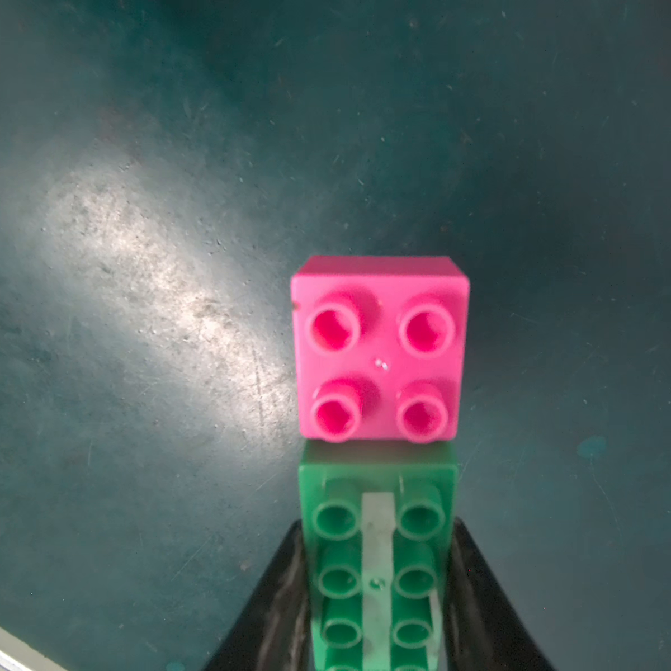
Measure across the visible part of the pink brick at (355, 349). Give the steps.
Physical size ~ 3.2 cm
Edges: (294, 349), (464, 350)
Apparent size = sqrt((464 - 294)**2 + (350 - 349)**2) = 170 px
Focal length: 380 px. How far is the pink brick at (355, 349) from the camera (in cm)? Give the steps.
Distance from the camera = focal length * physical size / apparent size = 380 * 3.2 / 170 = 7.2 cm
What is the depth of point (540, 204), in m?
0.160
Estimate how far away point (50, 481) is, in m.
0.199
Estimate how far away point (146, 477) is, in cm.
19.9
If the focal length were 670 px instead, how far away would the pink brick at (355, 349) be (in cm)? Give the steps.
Distance from the camera = focal length * physical size / apparent size = 670 * 3.2 / 170 = 12.6 cm
